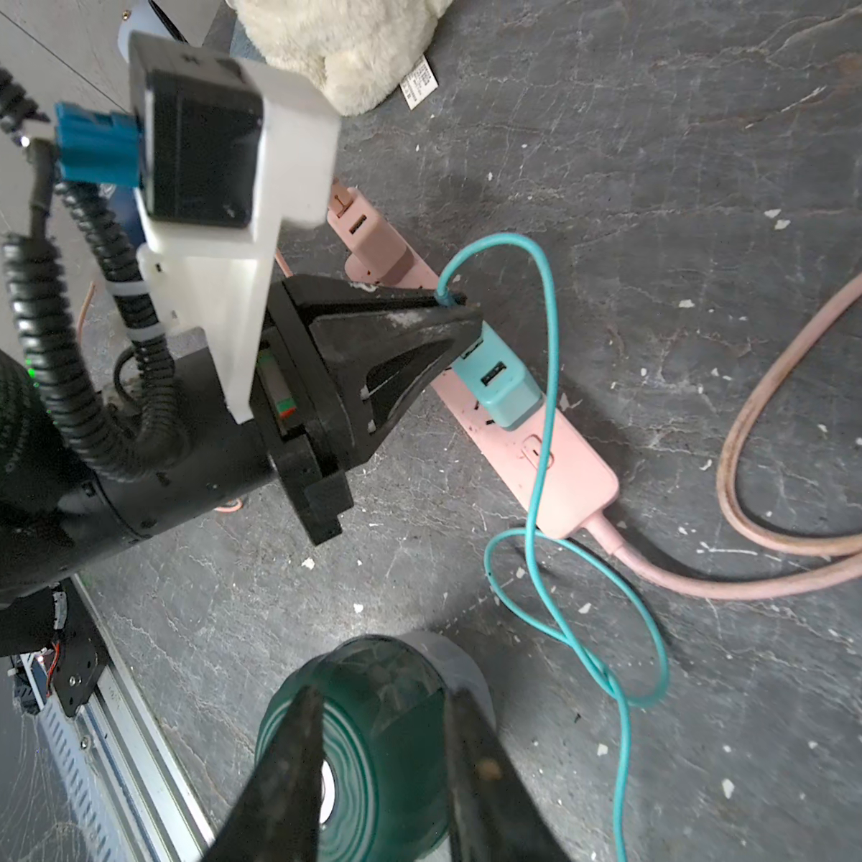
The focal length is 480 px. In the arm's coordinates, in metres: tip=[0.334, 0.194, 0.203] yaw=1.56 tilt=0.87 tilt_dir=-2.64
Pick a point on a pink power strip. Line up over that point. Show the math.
Pink power strip: pixel (579, 486)
Spot straight below the gripper: (391, 707)
Offset right in the picture: about 0.013 m
Offset up in the picture: about 0.064 m
Picture right, in the arm's axes = (cos(yaw), sin(yaw)) = (cos(1.56), sin(1.56)) = (0.011, 1.000)
Picture up, in the arm's axes = (-sin(yaw), cos(yaw)) = (-1.000, 0.011)
Move = offset right * picture right + offset up * picture up = 0.013 * (0.011, 1.000) + 0.064 * (-1.000, 0.011) = (-0.064, 0.014) m
Goal = tip + move = (0.334, 0.194) + (-0.064, 0.014) = (0.270, 0.208) m
Distance to move = sqrt((-0.064)^2 + 0.014^2) = 0.066 m
Lined up already (within 0.02 m)? 0.066 >= 0.02, so no
